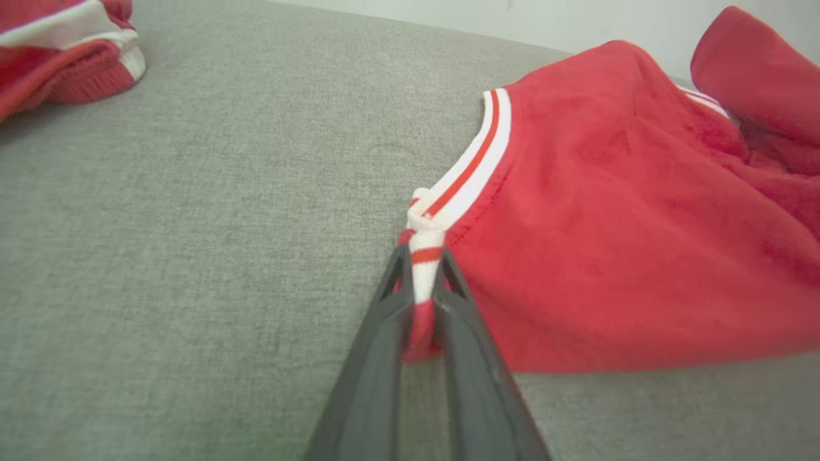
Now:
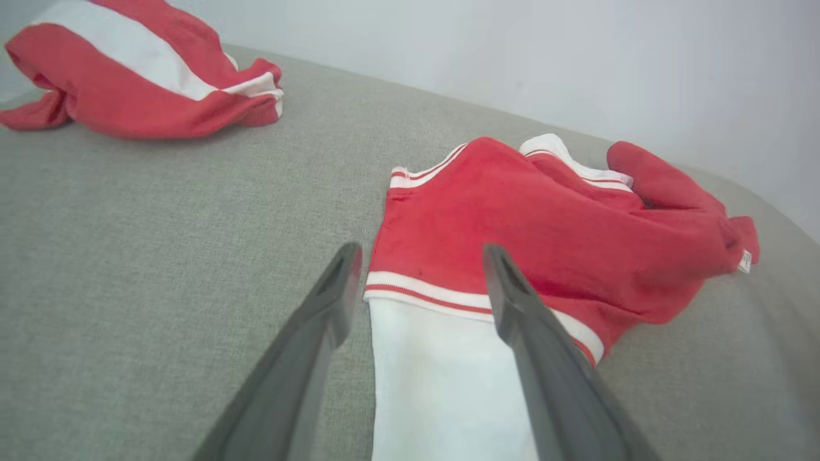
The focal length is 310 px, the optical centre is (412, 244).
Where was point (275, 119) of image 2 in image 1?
[129, 83]
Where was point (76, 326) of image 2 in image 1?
out of view
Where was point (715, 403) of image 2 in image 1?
out of view
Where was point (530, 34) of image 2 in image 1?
out of view
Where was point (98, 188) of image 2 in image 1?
out of view
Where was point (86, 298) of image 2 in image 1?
out of view
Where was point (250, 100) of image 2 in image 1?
[61, 54]
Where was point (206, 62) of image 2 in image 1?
out of view
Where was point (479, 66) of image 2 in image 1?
out of view
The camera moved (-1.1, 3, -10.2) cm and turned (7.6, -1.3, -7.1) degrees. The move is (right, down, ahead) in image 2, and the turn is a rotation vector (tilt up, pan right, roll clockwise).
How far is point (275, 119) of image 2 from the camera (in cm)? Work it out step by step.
Same point in image 1: (129, 83)
Lens distortion: too large to triangulate
Depth by eye ≈ 26.0 cm
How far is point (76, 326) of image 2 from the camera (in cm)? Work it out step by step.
Same point in image 1: out of view, so can't triangulate
Depth by eye ≈ 13.5 cm
